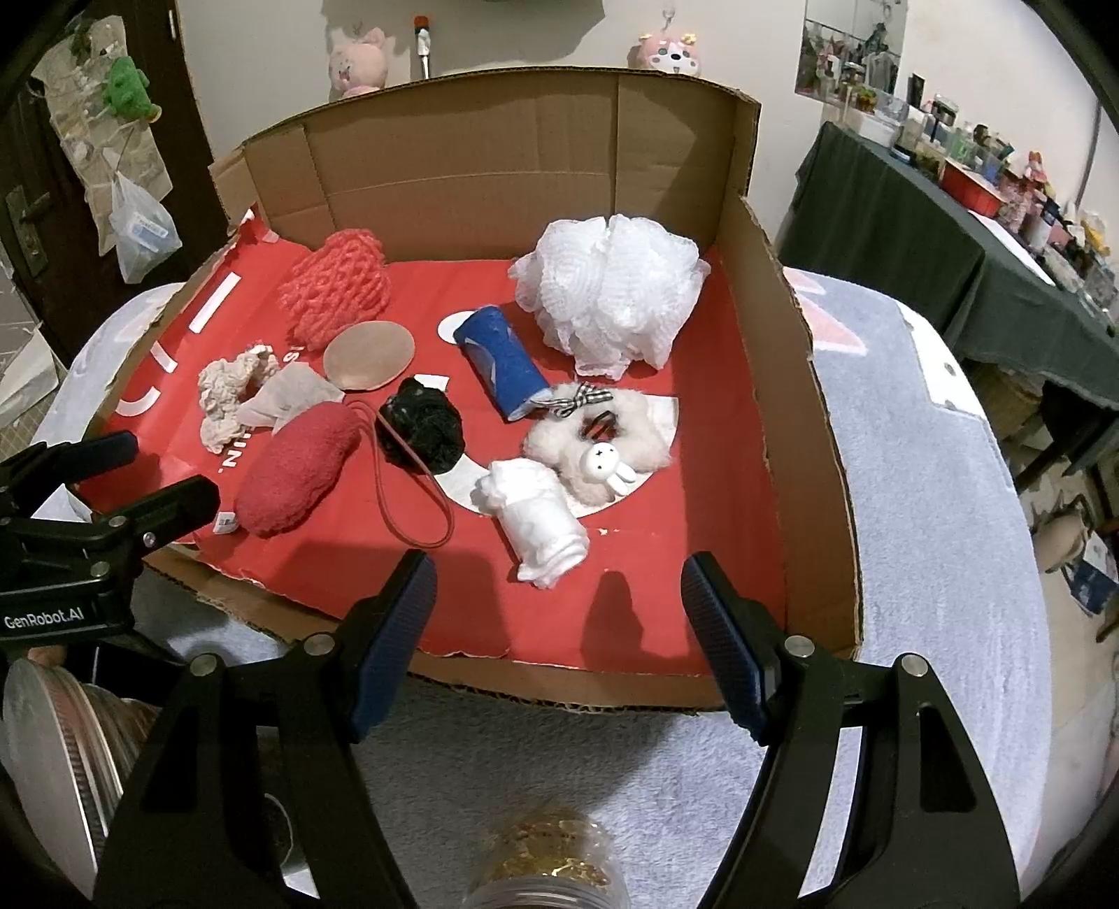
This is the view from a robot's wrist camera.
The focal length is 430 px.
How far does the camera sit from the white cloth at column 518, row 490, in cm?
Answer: I'd estimate 16.0 centimeters.
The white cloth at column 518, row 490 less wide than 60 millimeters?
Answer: Yes
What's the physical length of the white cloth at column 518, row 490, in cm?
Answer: It's 4.8 centimeters long.
